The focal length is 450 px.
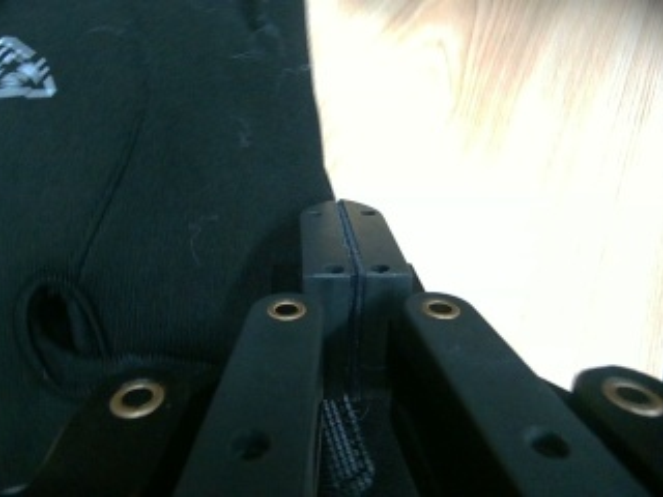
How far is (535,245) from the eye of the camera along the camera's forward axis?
0.152 metres

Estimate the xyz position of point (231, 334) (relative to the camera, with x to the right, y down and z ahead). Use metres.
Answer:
(-0.024, 0.020, 0.105)

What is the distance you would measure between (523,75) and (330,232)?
0.123m

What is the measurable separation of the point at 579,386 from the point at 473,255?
8.1 centimetres

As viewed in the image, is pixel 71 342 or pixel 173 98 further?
pixel 173 98

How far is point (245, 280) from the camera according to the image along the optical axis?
11.0 cm

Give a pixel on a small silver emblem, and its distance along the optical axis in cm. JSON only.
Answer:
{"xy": [11, 69], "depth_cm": 10.7}

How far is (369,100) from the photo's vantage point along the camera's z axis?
147 mm

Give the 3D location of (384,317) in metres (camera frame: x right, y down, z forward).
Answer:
(0.010, 0.013, 0.087)

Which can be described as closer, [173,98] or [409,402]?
[409,402]

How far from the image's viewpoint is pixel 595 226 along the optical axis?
0.163 meters

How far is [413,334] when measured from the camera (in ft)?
0.241

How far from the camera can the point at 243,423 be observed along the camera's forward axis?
53mm

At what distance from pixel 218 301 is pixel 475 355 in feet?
0.205

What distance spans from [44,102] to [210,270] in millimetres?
60

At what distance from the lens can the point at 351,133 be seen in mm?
141

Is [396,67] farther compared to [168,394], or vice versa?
[396,67]

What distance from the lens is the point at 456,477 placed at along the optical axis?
5.9 centimetres
